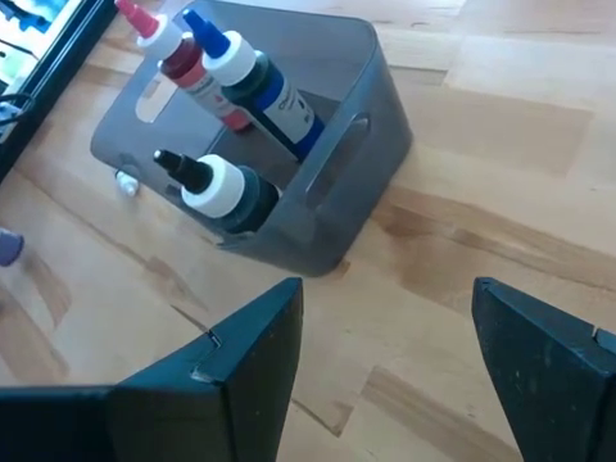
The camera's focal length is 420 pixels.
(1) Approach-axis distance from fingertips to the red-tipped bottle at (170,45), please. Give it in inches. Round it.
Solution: 8 in
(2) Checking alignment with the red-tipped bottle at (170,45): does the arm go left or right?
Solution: left
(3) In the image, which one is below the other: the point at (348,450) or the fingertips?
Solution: the point at (348,450)
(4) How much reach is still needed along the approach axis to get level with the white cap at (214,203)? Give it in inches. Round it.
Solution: 3 in
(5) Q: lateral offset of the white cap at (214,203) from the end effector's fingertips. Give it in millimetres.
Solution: 77 mm left
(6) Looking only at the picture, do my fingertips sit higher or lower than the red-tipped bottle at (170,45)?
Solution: lower
